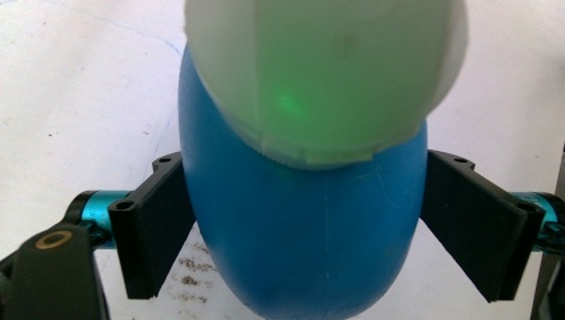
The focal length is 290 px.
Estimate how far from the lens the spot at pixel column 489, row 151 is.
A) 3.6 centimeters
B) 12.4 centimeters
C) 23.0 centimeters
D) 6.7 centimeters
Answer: C
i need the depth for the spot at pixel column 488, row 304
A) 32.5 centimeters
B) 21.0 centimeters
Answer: B
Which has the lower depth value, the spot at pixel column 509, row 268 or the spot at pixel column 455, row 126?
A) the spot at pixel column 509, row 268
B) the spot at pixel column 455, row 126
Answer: A
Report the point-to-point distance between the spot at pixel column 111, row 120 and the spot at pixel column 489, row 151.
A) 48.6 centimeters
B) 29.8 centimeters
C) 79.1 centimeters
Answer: B
